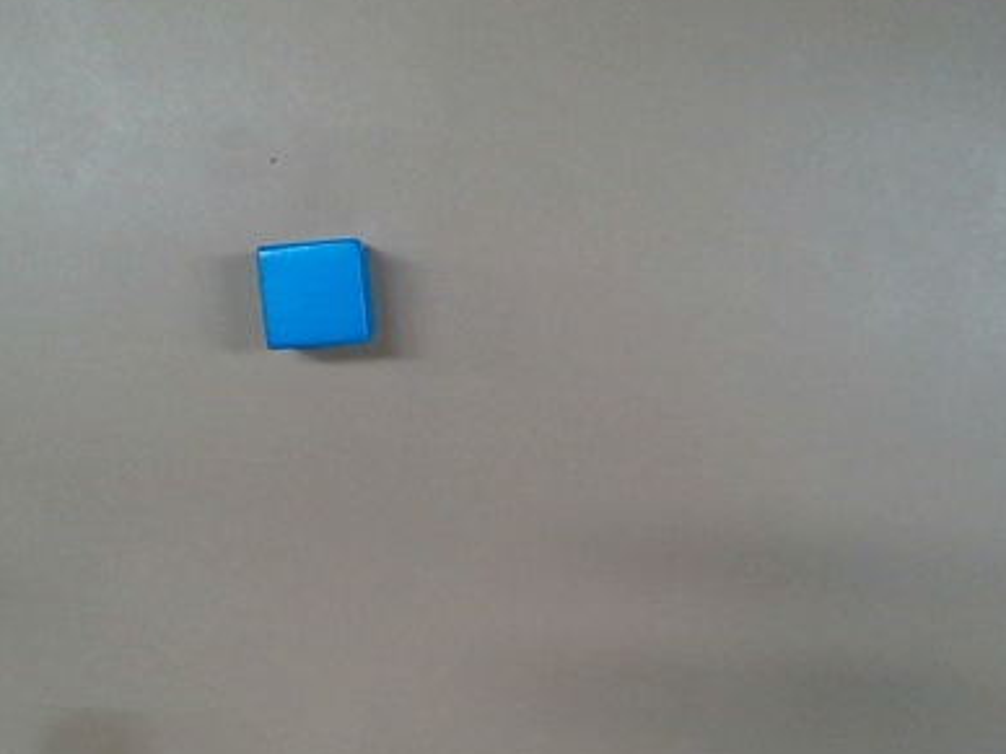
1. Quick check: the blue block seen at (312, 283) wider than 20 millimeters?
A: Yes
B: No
A
